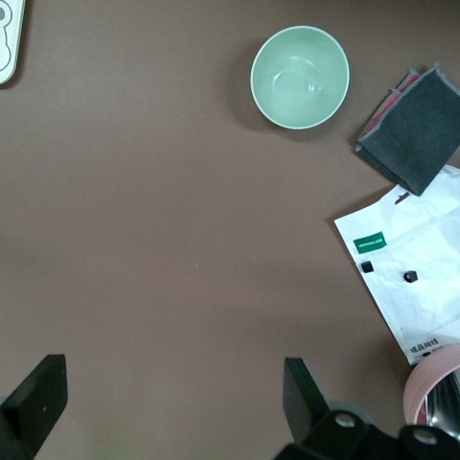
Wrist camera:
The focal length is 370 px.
For a 8.1 cm opening, is the dark grey cloth narrow enough? no
camera to the dark grey cloth distance pls
(Unit: cm) Leave out the unit. 50
